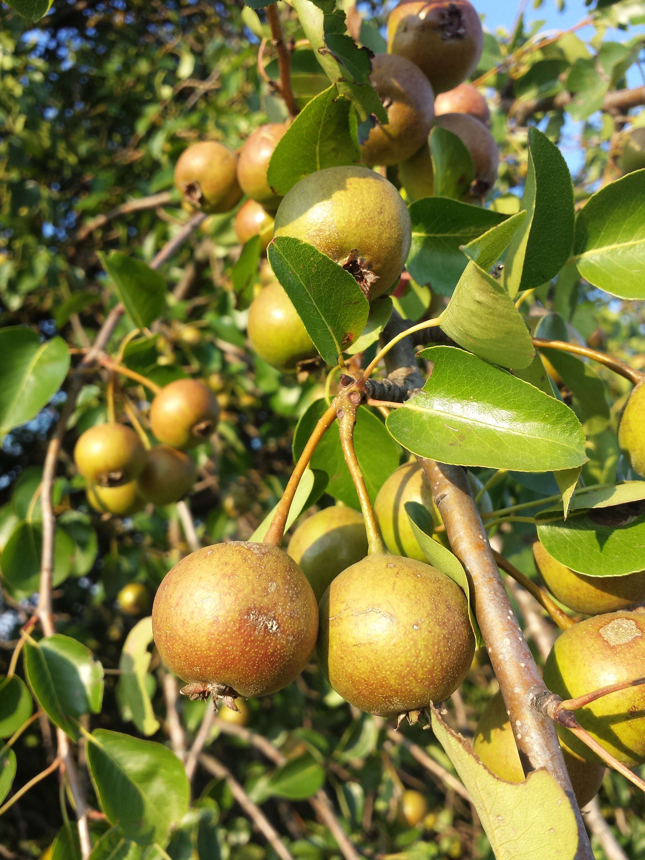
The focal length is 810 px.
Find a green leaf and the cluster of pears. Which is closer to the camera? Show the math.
Green leaf: at (486, 419), depth ≈ 18.4 cm
Cluster of pears: at (155, 465), depth ≈ 37.1 cm
Compare the depths: 18.4 < 37.1
Closer: green leaf
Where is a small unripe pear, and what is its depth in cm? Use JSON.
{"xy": [235, 620], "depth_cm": 16.8}
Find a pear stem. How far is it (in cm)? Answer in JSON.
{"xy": [356, 470], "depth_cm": 18.9}
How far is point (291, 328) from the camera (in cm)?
26.2
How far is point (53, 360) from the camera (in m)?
0.342
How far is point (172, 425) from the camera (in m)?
0.357
